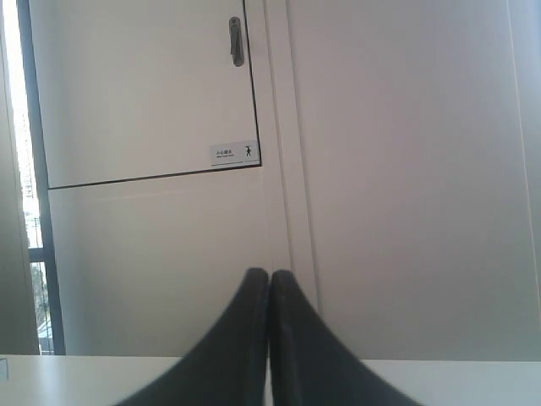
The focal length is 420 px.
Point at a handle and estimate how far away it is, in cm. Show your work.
Pixel: (235, 41)
Edges: (233, 17), (238, 66)
Span in the image = √((238 − 233)² + (66 − 17)²) = 49 px
Physical span ≈ 12.7 cm
Distance from the camera = focal length × physical span ÷ span in the image = 420 × 12.7 ÷ 49 = 108.9 cm
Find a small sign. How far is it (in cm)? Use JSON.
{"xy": [234, 152], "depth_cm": 113.1}
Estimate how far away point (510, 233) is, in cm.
91.9
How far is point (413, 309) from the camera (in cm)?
100.3
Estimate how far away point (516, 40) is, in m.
0.892
